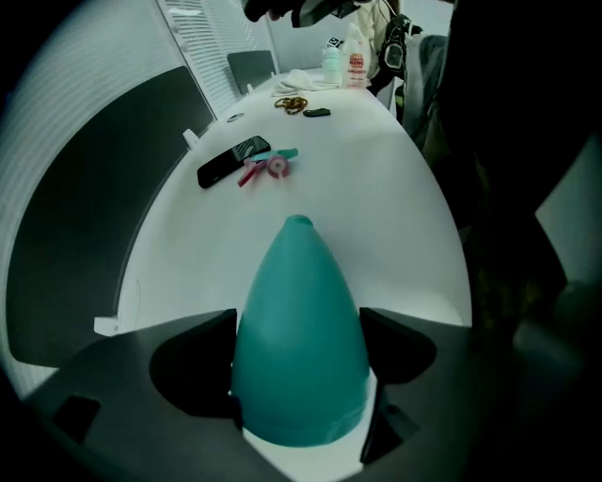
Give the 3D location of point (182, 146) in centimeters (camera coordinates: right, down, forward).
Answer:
(-35.6, -28.3, 30.4)

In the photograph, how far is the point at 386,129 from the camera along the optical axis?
227mm

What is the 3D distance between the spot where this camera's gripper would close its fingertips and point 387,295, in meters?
0.076

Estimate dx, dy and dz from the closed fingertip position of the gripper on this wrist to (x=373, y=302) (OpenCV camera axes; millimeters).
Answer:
(62, 6, 10)

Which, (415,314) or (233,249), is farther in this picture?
(233,249)

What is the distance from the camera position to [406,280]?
12.2cm

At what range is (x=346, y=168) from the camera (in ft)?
0.630

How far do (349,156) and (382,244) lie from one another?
0.151 meters

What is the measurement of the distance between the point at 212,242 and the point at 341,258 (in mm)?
168

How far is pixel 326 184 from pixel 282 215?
7.3 cm

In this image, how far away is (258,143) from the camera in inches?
9.54

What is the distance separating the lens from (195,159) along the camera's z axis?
29.2cm

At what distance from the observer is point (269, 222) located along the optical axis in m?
0.174

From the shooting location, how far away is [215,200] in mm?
209

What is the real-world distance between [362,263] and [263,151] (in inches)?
9.82

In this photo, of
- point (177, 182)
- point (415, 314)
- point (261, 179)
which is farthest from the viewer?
point (177, 182)

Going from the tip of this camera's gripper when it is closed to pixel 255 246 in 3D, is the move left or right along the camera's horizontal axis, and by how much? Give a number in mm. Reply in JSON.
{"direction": "left", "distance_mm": 62}

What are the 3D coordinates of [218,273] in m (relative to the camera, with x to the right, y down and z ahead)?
(-0.100, 0.040, 0.157)

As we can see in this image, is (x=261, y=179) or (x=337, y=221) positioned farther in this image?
(x=261, y=179)

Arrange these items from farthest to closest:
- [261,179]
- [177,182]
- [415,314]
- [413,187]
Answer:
[177,182] > [261,179] > [413,187] > [415,314]

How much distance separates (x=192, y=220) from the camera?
200 millimetres

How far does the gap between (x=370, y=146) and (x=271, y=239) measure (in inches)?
9.05

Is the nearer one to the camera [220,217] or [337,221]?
[337,221]

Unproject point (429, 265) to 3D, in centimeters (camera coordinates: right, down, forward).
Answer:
(13.9, 2.6, 12.2)

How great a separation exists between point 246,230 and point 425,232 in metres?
0.219

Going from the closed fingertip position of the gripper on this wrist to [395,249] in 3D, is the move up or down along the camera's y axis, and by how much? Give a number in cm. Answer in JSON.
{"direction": "up", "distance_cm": 4.4}

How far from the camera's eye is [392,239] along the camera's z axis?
141 millimetres
